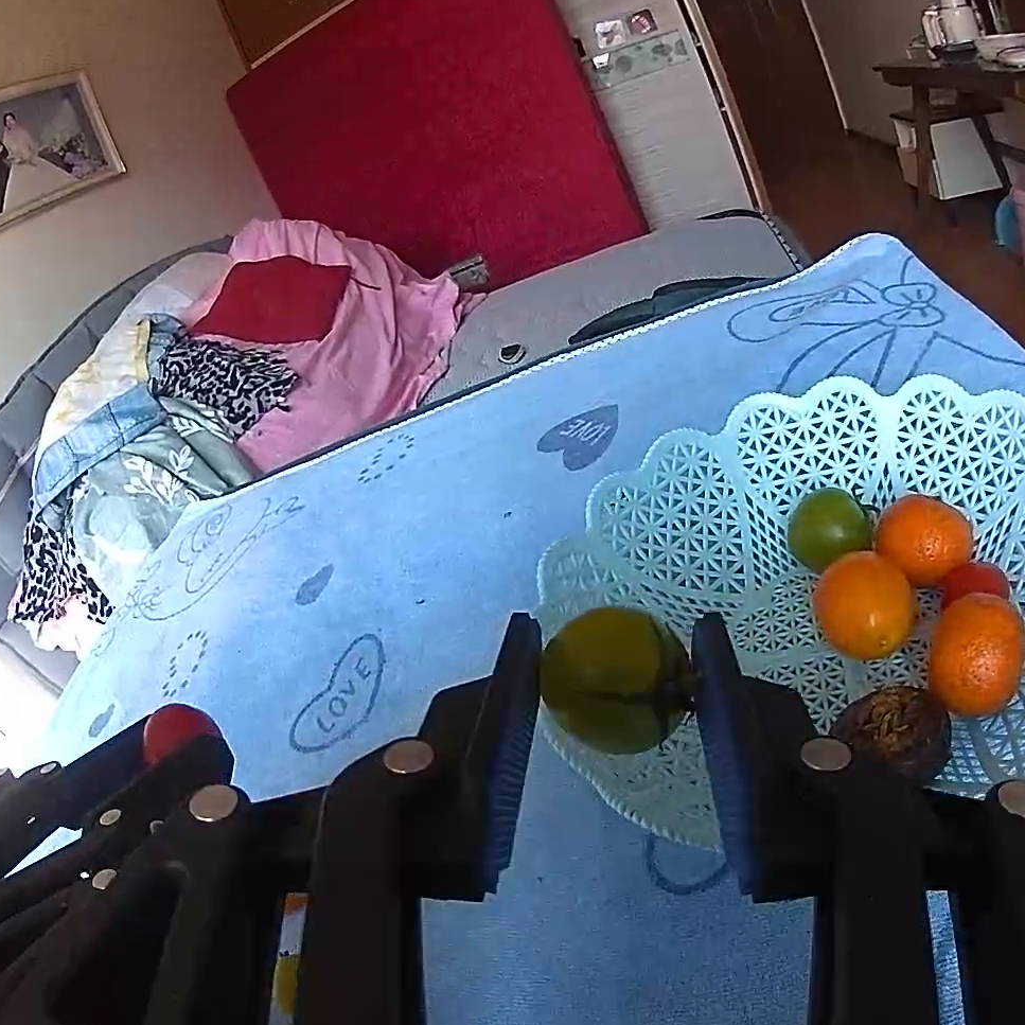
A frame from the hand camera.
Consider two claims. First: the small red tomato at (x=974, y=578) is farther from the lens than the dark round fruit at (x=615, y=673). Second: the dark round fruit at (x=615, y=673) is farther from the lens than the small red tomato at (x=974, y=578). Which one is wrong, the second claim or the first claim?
The second claim.
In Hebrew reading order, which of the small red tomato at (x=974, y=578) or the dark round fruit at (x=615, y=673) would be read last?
The dark round fruit.
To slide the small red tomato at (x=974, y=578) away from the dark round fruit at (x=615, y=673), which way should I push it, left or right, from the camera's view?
Right.
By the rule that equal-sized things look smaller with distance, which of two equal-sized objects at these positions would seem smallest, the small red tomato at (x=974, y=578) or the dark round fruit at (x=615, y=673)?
The small red tomato.
